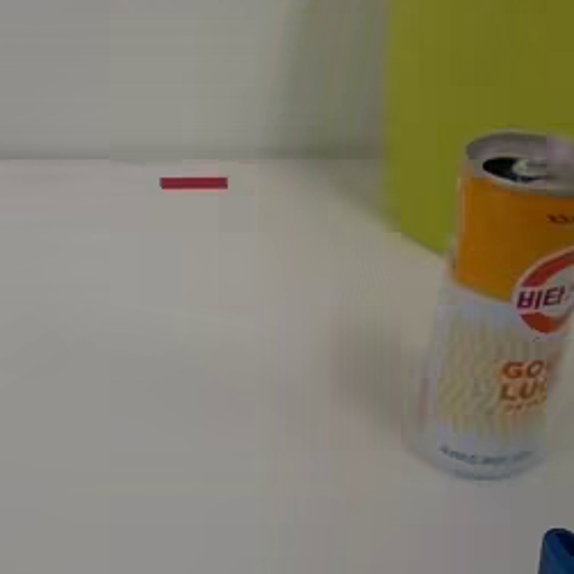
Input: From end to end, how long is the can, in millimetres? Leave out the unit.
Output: 138
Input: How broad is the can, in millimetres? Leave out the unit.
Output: 47
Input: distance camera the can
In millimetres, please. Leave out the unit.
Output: 316
